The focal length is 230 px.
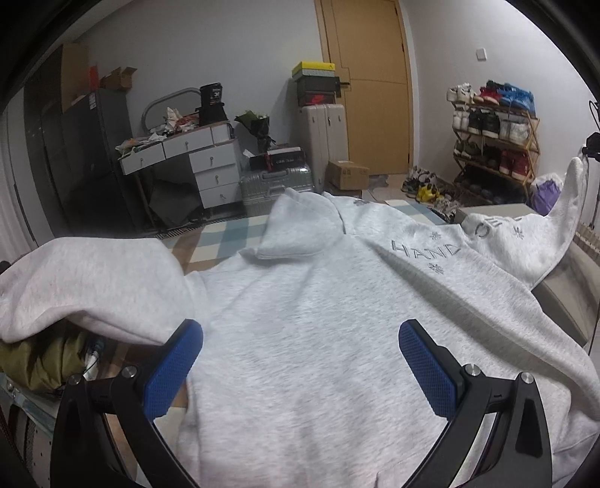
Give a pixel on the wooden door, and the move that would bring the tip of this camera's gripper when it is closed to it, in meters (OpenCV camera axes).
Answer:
[371, 86], offset (0.656, -1.616, 1.507)

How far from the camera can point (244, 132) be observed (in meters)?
1.633

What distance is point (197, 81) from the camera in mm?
1363

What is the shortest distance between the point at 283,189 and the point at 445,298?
4.132 feet

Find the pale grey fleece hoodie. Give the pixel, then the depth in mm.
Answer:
(319, 319), 299 mm

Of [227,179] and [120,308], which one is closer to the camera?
[120,308]

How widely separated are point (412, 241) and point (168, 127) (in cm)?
176.8

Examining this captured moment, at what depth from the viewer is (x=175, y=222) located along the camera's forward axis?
159.3 cm

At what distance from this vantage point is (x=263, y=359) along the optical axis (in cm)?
24.9

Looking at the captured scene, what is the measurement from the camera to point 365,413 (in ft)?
0.613

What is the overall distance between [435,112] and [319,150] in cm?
126.4

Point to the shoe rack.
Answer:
(494, 146)

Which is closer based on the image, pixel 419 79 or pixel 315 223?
pixel 315 223

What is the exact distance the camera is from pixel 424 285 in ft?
1.006

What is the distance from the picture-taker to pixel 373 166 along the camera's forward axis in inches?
82.15

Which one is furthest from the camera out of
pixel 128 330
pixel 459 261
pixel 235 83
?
pixel 235 83

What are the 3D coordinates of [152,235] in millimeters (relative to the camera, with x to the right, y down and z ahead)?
(-1178, -174, 1564)

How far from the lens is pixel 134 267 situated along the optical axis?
0.800 ft

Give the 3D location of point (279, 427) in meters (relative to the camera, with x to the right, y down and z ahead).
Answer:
(-0.019, 0.159, 0.173)

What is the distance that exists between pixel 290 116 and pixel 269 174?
785 millimetres
